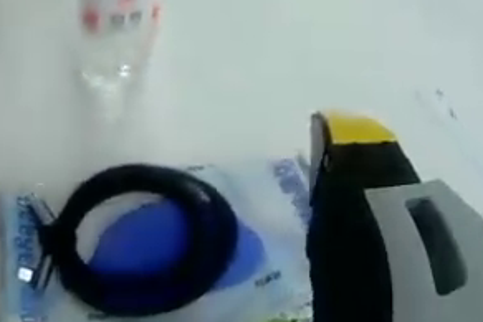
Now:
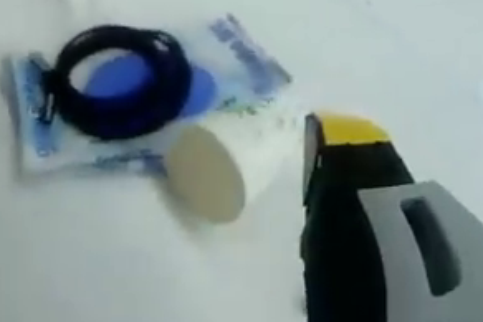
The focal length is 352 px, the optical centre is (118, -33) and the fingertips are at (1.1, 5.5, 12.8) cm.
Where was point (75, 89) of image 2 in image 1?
[79, 257]
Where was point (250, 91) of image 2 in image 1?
[300, 263]
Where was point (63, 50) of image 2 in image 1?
[75, 192]
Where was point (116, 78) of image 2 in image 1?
[138, 235]
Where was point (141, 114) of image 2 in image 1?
[162, 290]
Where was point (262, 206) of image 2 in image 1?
out of view
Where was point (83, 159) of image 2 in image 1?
out of view
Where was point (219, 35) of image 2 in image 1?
[282, 178]
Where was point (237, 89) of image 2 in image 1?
[286, 260]
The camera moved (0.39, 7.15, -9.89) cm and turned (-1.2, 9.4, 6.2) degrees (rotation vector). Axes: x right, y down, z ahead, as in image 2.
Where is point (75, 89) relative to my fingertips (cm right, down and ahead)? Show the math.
Match in image 1: (79, 257)
Lens distortion: too large to triangulate
Estimated depth: about 24.8 cm
Right of the camera: about -3.2 cm
Down from the camera: about 9.1 cm
Offset = (right, down, depth) - fingertips = (-3.2, 9.1, 24.8) - (1.1, 5.5, 12.8) = (-4.3, 3.6, 12.0) cm
Between the fingers? no
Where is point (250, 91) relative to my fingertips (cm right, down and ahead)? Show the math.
Match in image 1: (300, 263)
Lens distortion: too large to triangulate
Estimated depth: about 26.0 cm
Right of the camera: about 10.8 cm
Down from the camera: about 10.2 cm
Offset = (right, down, depth) - fingertips = (10.8, 10.2, 26.0) - (1.1, 5.5, 12.8) = (9.7, 4.7, 13.2) cm
Between the fingers? no
